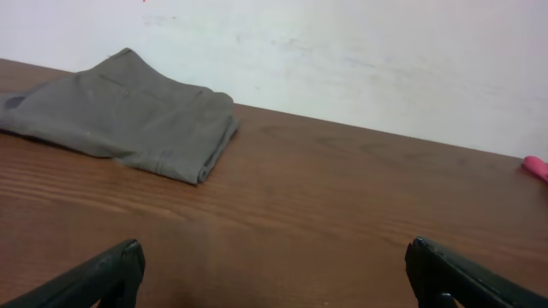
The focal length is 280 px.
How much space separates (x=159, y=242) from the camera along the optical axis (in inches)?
10.79

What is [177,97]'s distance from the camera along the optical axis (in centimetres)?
49.8

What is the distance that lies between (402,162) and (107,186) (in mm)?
496

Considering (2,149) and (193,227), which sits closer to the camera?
(193,227)

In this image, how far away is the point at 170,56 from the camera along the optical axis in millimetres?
527

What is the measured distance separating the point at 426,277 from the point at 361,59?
1.728 feet

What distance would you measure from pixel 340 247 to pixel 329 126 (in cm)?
33.2

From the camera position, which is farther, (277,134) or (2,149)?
(277,134)

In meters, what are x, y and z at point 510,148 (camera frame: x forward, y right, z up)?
(0.673, 0.575, 0.015)

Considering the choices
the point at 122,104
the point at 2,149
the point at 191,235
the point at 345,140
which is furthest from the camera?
the point at 345,140

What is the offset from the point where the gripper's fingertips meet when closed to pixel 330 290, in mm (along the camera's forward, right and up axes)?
(179, 56, -101)

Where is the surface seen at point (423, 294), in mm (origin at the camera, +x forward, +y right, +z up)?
(86, 46, -44)

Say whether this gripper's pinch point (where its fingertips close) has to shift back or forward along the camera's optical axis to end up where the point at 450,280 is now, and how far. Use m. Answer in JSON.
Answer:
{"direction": "back", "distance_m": 0.022}

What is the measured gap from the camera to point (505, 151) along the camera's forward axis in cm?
67.7

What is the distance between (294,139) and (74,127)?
33.5cm

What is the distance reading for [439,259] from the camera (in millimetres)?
78

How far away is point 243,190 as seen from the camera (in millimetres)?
367

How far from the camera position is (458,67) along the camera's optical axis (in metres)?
0.560

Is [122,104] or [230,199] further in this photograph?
[122,104]

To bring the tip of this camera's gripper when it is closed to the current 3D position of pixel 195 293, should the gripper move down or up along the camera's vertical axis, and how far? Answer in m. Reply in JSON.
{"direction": "down", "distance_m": 0.088}

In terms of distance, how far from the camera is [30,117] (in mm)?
339

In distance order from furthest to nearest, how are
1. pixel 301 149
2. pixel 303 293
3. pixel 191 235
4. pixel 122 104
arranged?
pixel 301 149, pixel 122 104, pixel 191 235, pixel 303 293

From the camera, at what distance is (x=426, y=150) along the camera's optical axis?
628 millimetres

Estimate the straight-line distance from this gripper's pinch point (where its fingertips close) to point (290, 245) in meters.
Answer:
0.226

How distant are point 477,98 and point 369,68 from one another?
0.854 ft

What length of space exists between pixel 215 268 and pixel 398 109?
1.689 ft

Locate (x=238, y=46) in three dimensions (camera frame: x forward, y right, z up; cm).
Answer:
(52.2, -7.0, 20.3)
